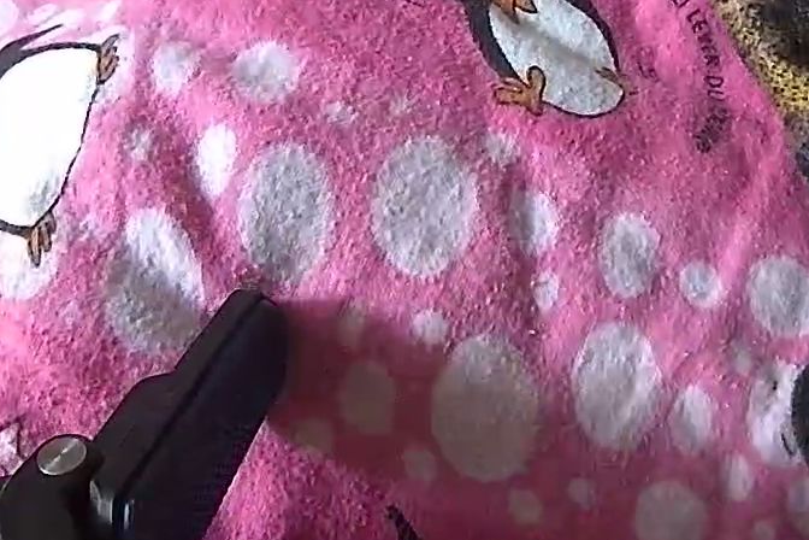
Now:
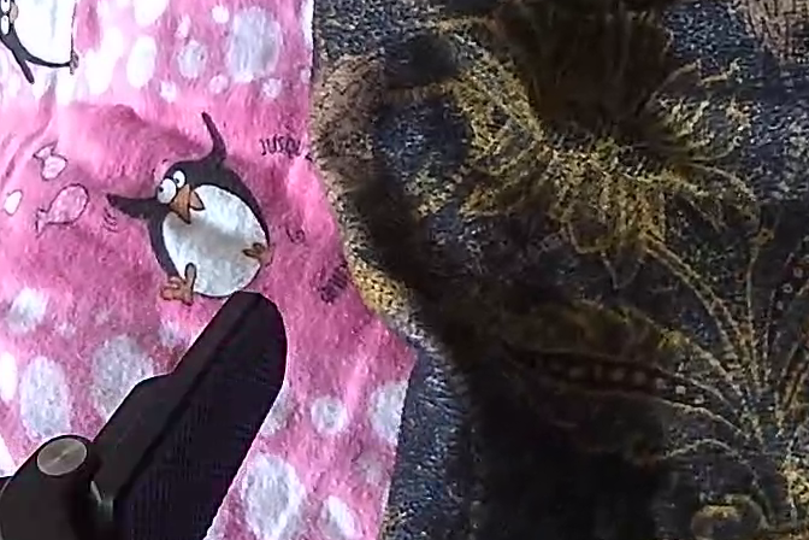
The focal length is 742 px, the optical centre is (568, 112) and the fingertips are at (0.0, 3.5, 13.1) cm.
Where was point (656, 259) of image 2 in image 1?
out of view
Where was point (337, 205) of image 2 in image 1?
[747, 19]
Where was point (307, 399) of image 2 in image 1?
[678, 261]
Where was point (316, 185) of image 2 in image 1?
[676, 20]
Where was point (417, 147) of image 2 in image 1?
out of view
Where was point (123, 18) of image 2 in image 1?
out of view
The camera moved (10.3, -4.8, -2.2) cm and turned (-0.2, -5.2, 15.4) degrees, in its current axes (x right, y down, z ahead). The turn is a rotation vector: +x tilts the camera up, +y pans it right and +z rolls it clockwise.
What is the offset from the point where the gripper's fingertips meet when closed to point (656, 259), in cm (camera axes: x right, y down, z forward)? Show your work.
In image 1: out of view, so can't triangulate
Depth ≈ 17.6 cm
Right of the camera = (x − centre x) × depth ÷ focal length = (656 − 568) × 17.6 ÷ 742 = 2.1 cm
Down from the camera = (y − centre y) × depth ÷ focal length = (259 − 112) × 17.6 ÷ 742 = 3.5 cm
Offset = (right, down, depth) − fingertips = (2.1, 3.5, 17.6) − (0.0, 3.5, 13.1) = (2.1, 0.0, 4.5) cm
If I closed now, would that point be between the fingertips? no
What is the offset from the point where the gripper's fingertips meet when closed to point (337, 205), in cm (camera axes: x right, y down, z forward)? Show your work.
In image 1: (747, 19)
Lens distortion: small
With the camera's turn undone = (747, 19) rotated by (0.2, 5.2, -15.4) degrees = (787, -40)
Disparity in x = 787 − 337 = 450 px
Pixels from centre = 787 − 568 = 219 px
Depth = (focal length × move right − pixels from centre × move ahead) ÷ disparity = (742 × 10.3 − 219 × (-2.2)) ÷ 450 = (7642.6 − (-481.8)) ÷ 450 = 8124.4 ÷ 450 = 18.1 cm
Right of the camera ≈ -5.8 cm
Down from the camera ≈ 2.4 cm
Offset = (right, down, depth) − fingertips = (-5.8, 2.4, 18.1) − (0.0, 3.5, 13.1) = (-5.8, -1.1, 5.0) cm
If I closed now, would that point be between the fingertips? no
